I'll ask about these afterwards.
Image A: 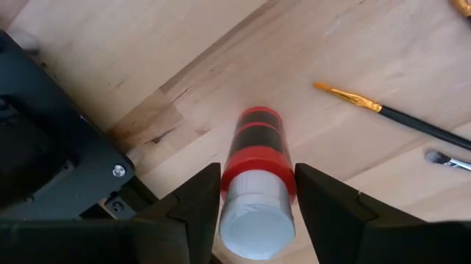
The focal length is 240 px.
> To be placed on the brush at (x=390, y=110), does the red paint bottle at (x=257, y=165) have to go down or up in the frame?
up
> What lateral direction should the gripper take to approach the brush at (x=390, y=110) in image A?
right
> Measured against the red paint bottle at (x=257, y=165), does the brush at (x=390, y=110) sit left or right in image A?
right
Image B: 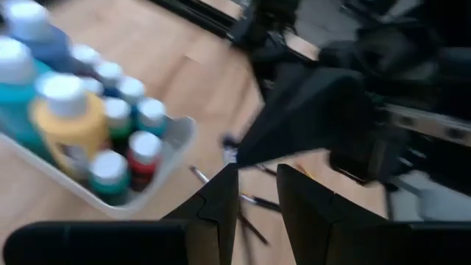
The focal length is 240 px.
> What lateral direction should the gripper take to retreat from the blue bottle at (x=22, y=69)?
right
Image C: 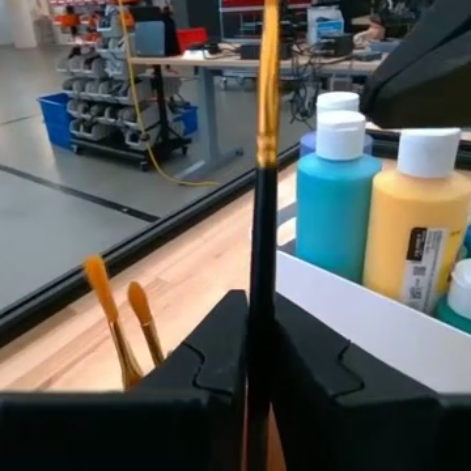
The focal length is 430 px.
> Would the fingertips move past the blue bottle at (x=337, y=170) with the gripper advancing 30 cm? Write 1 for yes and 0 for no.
1
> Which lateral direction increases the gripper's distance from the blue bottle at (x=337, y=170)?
left
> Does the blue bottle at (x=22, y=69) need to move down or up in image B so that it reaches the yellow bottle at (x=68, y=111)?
down
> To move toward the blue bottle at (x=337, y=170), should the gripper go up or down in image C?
up
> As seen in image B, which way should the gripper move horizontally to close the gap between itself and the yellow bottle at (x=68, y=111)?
left
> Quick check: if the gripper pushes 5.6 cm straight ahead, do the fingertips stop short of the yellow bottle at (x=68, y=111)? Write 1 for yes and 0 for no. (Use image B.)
1
